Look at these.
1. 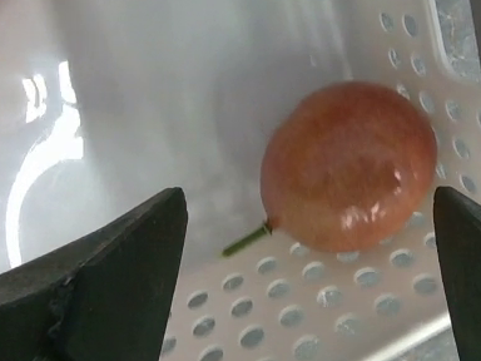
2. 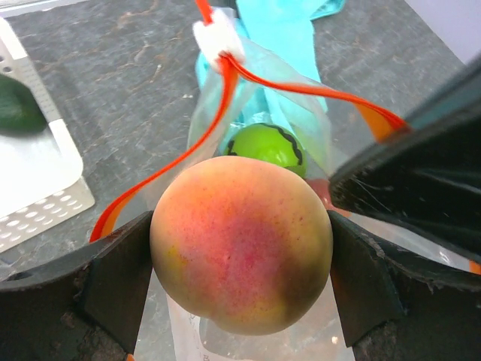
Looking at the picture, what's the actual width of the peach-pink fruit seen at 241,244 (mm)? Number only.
73
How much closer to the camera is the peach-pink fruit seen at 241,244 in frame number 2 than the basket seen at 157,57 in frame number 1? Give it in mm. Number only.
74
